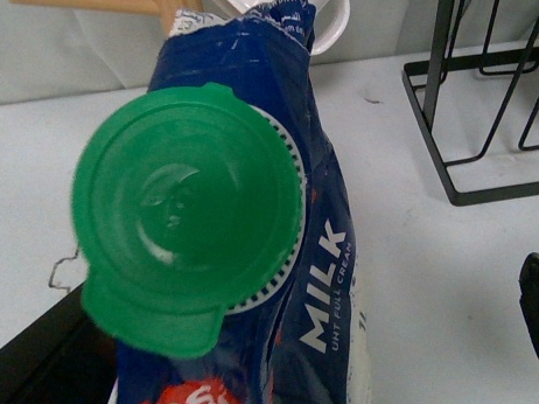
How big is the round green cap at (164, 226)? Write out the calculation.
Physical span ≈ 3.3 cm
Edge pixels: (89, 315), (259, 115)
Apparent span = √((259 − 89)² + (315 − 115)²) = 262 px
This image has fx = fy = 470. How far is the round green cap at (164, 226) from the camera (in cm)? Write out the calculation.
Depth = focal length × physical span / apparent span = 470 × 3.3 / 262 = 5.9 cm
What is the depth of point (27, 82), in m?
0.385
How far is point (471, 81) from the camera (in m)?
0.373
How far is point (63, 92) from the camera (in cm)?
40.3
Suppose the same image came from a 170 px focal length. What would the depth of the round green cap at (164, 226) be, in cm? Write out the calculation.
Depth = focal length × physical span / apparent span = 170 × 3.3 / 262 = 2.1 cm
